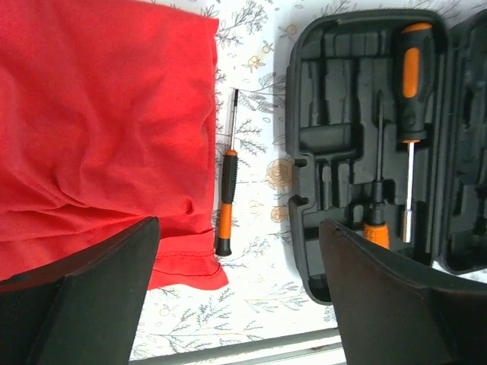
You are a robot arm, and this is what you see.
1. After turning the printed photo 180 degrees, which side of the orange-and-black screwdriver at (411, 76) is the slim screwdriver at (227, 201) on, right or left?
Right.
2. After rotating the image 180 degrees, is the slim screwdriver at (227, 201) on the left or right of the orange-and-black screwdriver at (411, 76)?
Right.
3. If the photo is trimmed a little at a time from the bottom, which of the orange-and-black screwdriver at (411, 76) or the slim screwdriver at (227, 201) gets cut off first?
The slim screwdriver.
